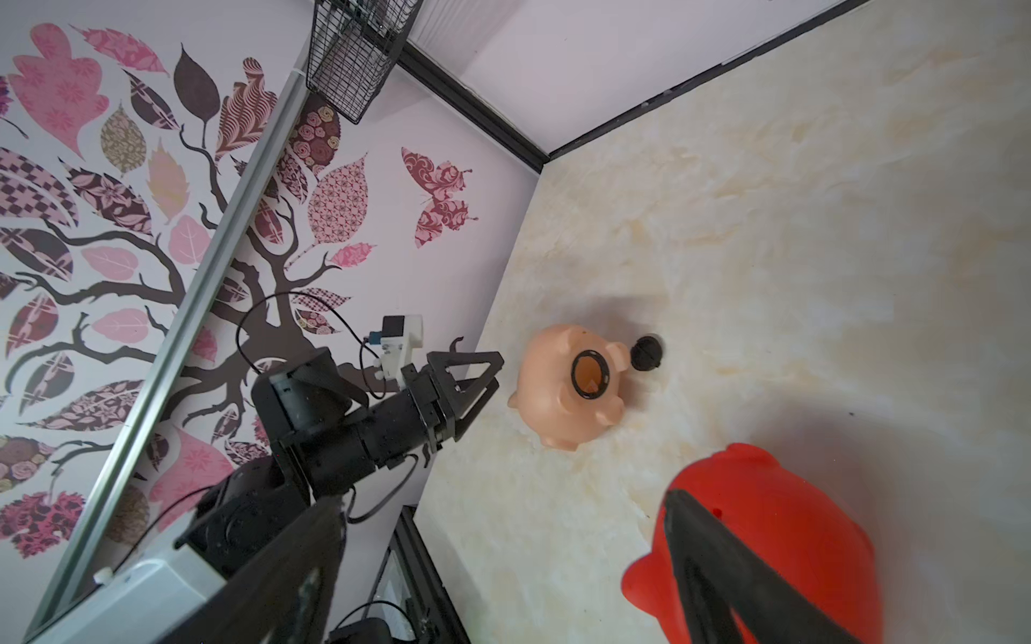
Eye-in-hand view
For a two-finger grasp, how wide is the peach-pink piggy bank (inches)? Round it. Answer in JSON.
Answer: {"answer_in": 4}
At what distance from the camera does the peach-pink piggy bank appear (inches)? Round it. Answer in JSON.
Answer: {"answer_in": 13}
